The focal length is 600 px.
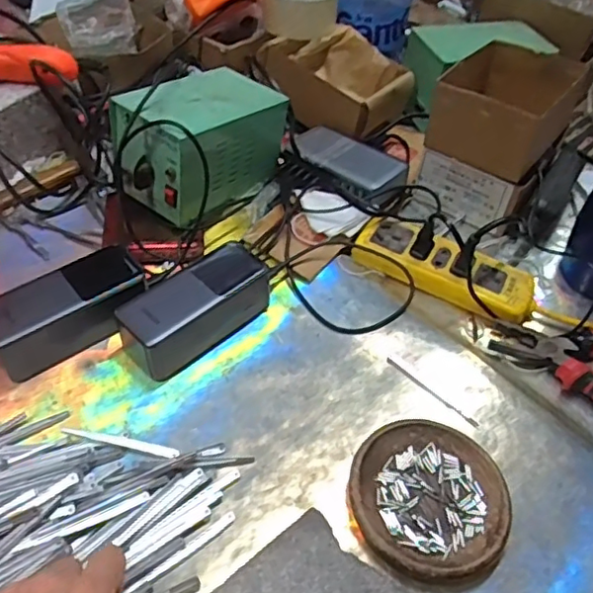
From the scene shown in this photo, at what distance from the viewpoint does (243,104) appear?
1.926ft

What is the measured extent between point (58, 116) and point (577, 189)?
22.80 inches

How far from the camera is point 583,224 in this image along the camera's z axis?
1.890 ft

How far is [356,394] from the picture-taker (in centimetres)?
50.3

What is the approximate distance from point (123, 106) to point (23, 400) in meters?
0.267

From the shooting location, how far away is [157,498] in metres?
0.431

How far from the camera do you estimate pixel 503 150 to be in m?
0.573

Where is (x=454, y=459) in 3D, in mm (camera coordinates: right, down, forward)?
(120, 124, 457)

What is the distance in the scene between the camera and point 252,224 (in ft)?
1.996

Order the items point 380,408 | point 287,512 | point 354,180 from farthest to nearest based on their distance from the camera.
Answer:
point 354,180 → point 380,408 → point 287,512

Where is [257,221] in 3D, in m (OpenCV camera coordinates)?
(-0.039, -0.075, 0.608)

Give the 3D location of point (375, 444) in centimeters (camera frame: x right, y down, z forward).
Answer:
(5.9, 11.2, 45.5)

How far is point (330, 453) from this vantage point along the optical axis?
0.466 metres

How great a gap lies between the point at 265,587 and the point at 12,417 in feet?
0.809

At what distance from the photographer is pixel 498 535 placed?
0.414 meters

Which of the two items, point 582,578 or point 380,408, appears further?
point 380,408

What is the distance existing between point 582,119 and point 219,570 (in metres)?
0.700

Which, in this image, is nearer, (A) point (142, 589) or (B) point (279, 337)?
(A) point (142, 589)

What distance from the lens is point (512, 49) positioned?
0.654m

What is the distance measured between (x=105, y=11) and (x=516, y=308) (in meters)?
0.559

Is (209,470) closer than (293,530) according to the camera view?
No

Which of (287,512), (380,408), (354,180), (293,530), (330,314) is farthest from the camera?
(354,180)

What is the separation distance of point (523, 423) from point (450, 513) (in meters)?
0.105
